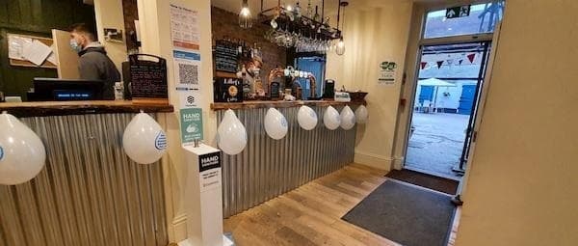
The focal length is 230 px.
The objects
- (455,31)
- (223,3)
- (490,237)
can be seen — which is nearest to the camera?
(490,237)

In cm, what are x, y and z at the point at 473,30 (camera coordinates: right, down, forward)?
(230, -115, 289)

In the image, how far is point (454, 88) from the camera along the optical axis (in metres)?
14.5

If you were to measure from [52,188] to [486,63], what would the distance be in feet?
13.9

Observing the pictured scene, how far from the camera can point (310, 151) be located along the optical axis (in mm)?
2865

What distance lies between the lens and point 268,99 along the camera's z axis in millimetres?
2400

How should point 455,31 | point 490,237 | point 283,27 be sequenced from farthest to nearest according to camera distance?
point 455,31, point 283,27, point 490,237

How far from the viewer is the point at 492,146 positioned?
1.78 feet

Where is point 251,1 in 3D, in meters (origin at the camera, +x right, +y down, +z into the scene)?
(-0.57, -1.88, 3.59)

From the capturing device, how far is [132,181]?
1507 millimetres

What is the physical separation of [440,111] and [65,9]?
17733 mm

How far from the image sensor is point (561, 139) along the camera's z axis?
442 mm

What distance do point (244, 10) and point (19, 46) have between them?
3.59 meters

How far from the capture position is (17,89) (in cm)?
340

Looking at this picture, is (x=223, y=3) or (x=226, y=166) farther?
(x=223, y=3)

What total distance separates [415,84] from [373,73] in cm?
60

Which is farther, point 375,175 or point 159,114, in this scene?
point 375,175

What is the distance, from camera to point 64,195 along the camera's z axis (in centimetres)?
128

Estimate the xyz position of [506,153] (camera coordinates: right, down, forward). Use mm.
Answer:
(488, 69, 521)

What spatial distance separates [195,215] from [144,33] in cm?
128

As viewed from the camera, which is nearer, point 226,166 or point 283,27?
point 226,166

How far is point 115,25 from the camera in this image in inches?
122

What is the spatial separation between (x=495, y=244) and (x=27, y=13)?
5331 millimetres
